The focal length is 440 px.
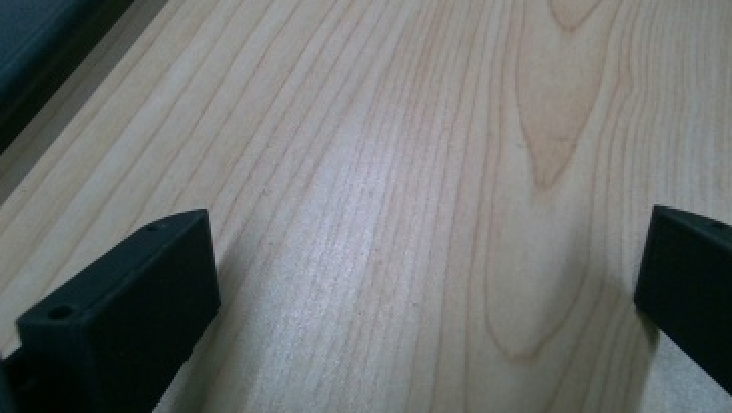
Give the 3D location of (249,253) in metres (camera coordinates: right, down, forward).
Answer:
(-0.036, 0.015, 0.137)

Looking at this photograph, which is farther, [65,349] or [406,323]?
[406,323]

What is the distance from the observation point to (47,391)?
6.5cm

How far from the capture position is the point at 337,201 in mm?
143

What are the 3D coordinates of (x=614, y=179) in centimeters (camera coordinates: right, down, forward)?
(8.4, -0.9, 14.3)

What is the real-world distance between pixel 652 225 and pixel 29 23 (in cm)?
22.9

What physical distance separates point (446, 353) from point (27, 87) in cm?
17.7

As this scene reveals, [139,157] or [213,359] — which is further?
[139,157]

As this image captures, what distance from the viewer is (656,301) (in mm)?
101

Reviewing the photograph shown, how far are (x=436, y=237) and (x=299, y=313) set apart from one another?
4.7cm

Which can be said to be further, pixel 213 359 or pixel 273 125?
pixel 273 125

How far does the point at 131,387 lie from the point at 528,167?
0.127 metres

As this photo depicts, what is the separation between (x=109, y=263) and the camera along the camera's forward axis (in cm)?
7.4

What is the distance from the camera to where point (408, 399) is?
0.117 metres

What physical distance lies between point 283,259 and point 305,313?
0.061ft

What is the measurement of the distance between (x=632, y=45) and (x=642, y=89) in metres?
0.023

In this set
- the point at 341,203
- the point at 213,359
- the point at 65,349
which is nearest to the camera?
the point at 65,349

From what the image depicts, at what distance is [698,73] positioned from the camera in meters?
0.164

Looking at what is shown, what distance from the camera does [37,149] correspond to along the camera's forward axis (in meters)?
0.156

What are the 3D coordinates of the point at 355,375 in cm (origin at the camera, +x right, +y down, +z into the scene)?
(-0.3, 4.6, 11.9)

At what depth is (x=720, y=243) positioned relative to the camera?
78 millimetres

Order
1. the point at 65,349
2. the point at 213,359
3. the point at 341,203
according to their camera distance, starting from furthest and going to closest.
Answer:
the point at 341,203
the point at 213,359
the point at 65,349

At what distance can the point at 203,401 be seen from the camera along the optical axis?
3.79 inches
